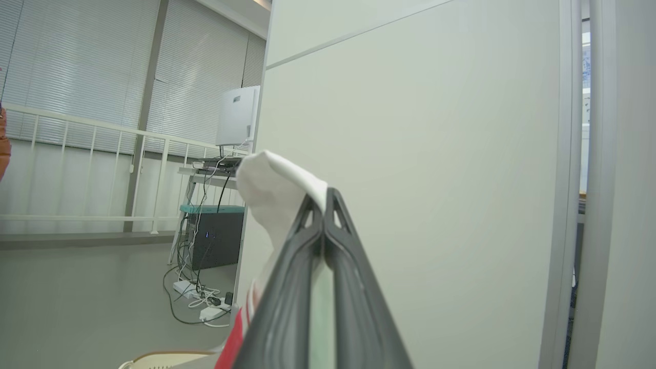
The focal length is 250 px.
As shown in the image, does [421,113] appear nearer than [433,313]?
No

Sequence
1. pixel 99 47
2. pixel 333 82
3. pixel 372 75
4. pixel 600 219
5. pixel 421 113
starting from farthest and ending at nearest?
pixel 99 47 → pixel 333 82 → pixel 372 75 → pixel 421 113 → pixel 600 219

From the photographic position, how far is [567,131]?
1.475ft

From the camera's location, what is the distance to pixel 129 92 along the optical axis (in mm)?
2672

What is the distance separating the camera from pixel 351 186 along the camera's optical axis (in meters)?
0.748

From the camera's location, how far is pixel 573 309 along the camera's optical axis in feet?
1.373

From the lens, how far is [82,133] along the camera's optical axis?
8.485 feet

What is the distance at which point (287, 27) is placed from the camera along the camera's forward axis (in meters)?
1.056

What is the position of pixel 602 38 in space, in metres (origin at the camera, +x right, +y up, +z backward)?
(0.492, 0.257, -0.415)

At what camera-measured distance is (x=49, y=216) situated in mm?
2386

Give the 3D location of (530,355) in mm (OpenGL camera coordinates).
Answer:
(372, -317, -438)

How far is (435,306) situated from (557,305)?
0.714ft

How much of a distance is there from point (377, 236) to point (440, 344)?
0.889 feet

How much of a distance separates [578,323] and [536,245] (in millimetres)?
141

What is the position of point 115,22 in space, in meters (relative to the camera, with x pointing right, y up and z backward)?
(-2.282, 1.733, -2.602)

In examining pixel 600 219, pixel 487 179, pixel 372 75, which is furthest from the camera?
pixel 372 75

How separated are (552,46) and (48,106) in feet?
12.142

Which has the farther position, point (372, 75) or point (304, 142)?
point (304, 142)

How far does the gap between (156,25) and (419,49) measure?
3366 mm

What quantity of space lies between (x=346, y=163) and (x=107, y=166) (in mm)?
3079

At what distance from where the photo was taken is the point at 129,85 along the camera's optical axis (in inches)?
105.27

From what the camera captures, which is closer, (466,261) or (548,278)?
(548,278)

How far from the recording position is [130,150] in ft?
8.846
